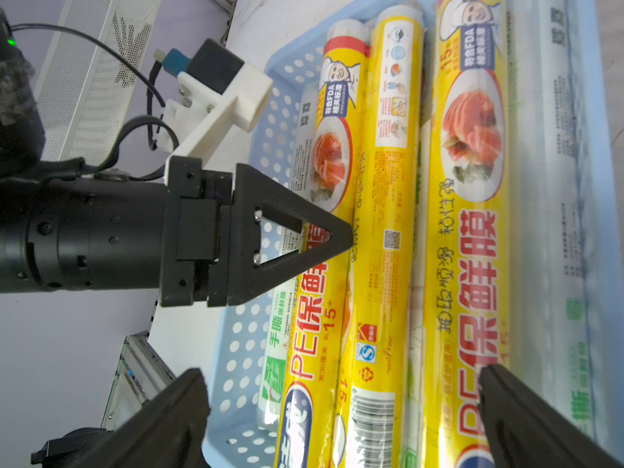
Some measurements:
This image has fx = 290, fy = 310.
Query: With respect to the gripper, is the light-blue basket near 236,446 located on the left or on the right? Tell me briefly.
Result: Left for the light-blue basket near 236,446.
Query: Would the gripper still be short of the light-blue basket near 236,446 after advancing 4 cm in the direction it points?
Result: Yes.
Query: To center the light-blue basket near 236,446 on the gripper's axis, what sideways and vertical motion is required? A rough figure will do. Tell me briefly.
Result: It's 8 cm left and 16 cm down.
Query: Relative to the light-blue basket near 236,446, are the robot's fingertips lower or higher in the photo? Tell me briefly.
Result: The robot's fingertips are higher in the photo.
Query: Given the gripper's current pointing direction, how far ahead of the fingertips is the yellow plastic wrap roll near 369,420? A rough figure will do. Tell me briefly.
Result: That'd be 3 cm.
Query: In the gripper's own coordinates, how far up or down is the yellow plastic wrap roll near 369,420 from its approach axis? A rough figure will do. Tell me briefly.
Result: Move the gripper 7 cm down.
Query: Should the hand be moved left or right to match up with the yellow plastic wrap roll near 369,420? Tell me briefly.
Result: My answer: right.
